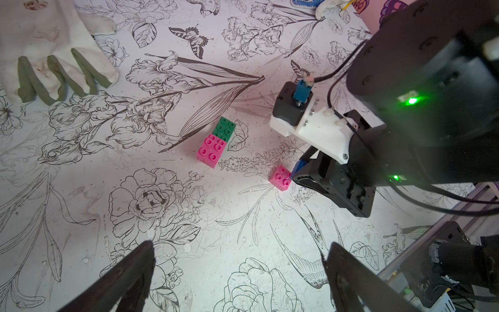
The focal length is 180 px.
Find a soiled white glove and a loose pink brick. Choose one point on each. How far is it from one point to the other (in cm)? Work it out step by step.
Soiled white glove: at (54, 54), depth ≈ 28.6 cm
Loose pink brick: at (280, 178), depth ≈ 30.7 cm
Gap across the image ≈ 42.2 cm
Depth gap = 30.7 - 28.6 = 2.1 cm
Straight-line distance = √(gap across the image² + depth gap²) = √(42.2² + 2.1²) = 42.3 cm
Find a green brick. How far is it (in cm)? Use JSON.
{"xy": [225, 129], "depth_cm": 31.2}
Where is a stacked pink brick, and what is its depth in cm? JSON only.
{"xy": [211, 148], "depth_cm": 25.4}
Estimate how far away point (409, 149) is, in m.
0.14
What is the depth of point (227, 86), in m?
0.37
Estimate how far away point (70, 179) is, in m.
0.25
